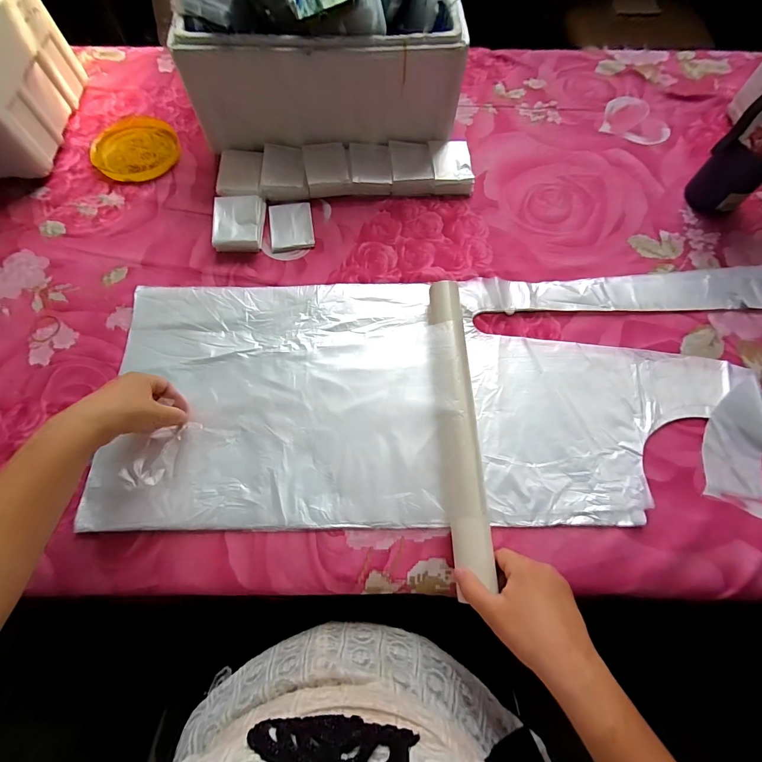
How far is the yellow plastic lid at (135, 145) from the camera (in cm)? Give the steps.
Opposite edges: (89, 149), (180, 149)
Actual span ≈ 14.9 cm
Apparent span = 180 - 89 = 91 px
Focal length ≈ 370 px
Distance from the camera = focal length * actual span / apparent span = 370 * 14.9 / 91 = 60.6 cm
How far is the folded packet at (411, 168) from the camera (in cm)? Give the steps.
Opposite edges: (410, 142), (410, 196)
Actual span ≈ 8.6 cm
Apparent span = 196 - 142 = 54 px
Distance from the camera = focal length * actual span / apparent span = 370 * 8.6 / 54 = 58.9 cm
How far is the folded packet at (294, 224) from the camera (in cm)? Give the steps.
Opposite edges: (291, 203), (291, 251)
Actual span ≈ 7.3 cm
Apparent span = 251 - 203 = 48 px
Distance from the camera = focal length * actual span / apparent span = 370 * 7.3 / 48 = 56.3 cm
